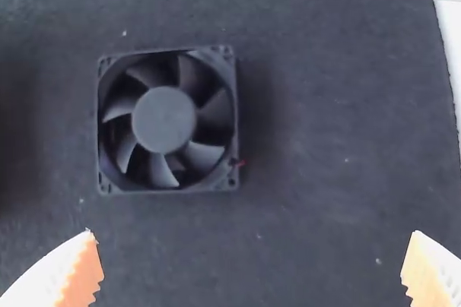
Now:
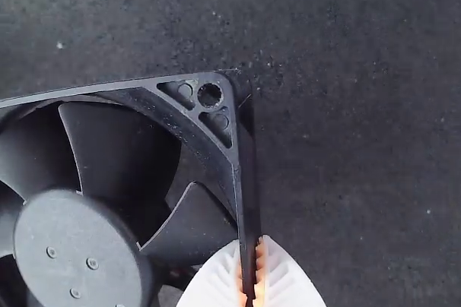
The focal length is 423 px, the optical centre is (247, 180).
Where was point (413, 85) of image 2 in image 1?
[336, 78]
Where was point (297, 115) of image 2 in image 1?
[264, 90]
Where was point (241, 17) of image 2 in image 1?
[238, 30]
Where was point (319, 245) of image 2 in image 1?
[271, 175]
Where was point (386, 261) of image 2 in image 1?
[316, 191]
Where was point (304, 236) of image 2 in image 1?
[262, 168]
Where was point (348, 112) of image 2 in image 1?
[295, 91]
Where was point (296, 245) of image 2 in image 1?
[256, 173]
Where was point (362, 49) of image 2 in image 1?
[306, 54]
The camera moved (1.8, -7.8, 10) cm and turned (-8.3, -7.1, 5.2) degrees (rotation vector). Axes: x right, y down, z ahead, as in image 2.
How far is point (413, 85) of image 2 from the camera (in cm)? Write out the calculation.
Same point in image 1: (336, 78)
Lens distortion: too large to triangulate
Estimated depth: about 16.2 cm
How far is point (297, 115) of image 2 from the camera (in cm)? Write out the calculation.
Same point in image 1: (264, 90)
Lens distortion: small
With the camera's turn undone = (264, 90) rotated by (8.3, 7.1, -5.2) degrees = (307, 18)
Disparity in y = 18 - 115 = -97 px
Pixels from centre = 18 - 180 = -162 px
Depth = (focal length * move down - pixels from centre * move ahead) / disparity = (423 * (-7.8) - (-162) * 10) / (-97) = (-3299.4 - (-1620)) / (-97) = -1679.4 / (-97) = 17.3 cm
